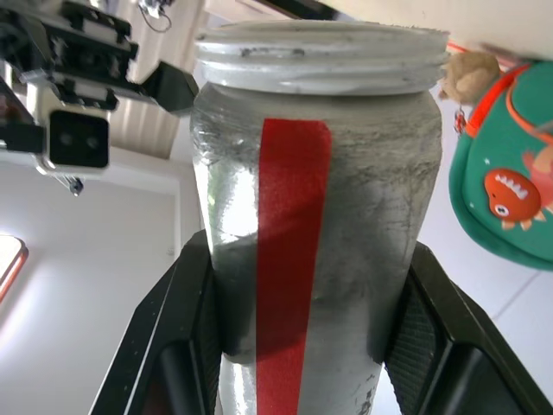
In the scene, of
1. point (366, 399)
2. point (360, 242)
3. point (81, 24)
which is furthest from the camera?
point (81, 24)

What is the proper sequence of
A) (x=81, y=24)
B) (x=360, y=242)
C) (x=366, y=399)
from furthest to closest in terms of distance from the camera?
(x=81, y=24) → (x=366, y=399) → (x=360, y=242)

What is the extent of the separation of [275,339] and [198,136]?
43 millimetres

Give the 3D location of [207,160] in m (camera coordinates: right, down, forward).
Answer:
(-0.012, -0.009, 0.062)

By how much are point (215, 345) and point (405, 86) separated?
0.205 ft

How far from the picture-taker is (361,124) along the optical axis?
5.6 centimetres

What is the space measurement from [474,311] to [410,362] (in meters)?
0.017

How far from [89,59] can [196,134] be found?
0.693 ft

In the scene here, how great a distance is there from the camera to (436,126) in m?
0.062

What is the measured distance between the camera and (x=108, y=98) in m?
0.240

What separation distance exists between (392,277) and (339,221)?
18 mm

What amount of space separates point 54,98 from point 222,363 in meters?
0.230

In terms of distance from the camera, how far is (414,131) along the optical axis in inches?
2.31

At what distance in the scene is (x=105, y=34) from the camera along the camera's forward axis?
23.2 centimetres

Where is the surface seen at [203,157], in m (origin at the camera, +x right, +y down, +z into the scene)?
(-0.013, -0.010, 0.063)

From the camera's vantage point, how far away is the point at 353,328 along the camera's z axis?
0.068m

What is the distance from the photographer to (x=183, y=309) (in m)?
0.062

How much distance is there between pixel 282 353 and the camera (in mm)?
71

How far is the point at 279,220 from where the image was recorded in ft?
0.192

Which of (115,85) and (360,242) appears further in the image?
(115,85)

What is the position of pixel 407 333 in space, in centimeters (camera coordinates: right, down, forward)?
(2.8, 2.6, 7.1)

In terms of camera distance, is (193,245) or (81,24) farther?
(81,24)

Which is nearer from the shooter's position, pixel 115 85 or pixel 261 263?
pixel 261 263
